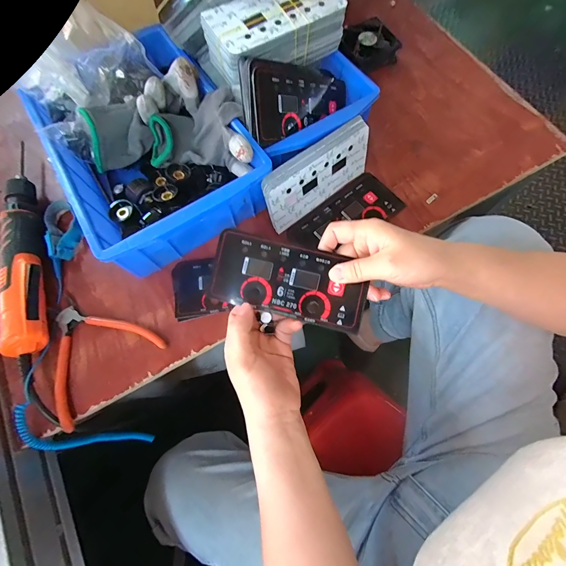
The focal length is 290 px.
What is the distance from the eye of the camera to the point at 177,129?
15.12 inches

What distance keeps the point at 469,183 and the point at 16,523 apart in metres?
0.632

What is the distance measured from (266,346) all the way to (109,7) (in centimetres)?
51.2

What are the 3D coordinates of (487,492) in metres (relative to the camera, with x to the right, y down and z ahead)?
(0.164, 0.168, 0.235)

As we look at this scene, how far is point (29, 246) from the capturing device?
35.2cm

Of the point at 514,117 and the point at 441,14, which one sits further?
the point at 441,14

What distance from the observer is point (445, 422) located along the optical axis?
37.8 centimetres

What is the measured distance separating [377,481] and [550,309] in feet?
1.001

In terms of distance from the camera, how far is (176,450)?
48.8 cm

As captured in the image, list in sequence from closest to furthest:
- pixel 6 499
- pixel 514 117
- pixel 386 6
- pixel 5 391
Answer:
1. pixel 6 499
2. pixel 5 391
3. pixel 514 117
4. pixel 386 6

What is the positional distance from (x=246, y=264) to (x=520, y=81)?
1.973 meters

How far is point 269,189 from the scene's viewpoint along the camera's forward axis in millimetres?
324

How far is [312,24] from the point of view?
0.326 metres

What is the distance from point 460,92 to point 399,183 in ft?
0.649

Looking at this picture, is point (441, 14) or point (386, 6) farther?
point (441, 14)

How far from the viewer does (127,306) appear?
0.357m

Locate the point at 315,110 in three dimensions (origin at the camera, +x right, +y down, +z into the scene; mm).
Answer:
(41, -216, 366)

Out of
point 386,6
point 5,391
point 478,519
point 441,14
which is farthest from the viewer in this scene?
point 441,14

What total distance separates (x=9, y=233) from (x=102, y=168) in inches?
5.20

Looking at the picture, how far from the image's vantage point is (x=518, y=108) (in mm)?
433

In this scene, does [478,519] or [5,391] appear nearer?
[478,519]

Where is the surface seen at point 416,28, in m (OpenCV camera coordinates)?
(0.228, -0.434, 0.499)

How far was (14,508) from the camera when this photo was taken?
27.7 centimetres
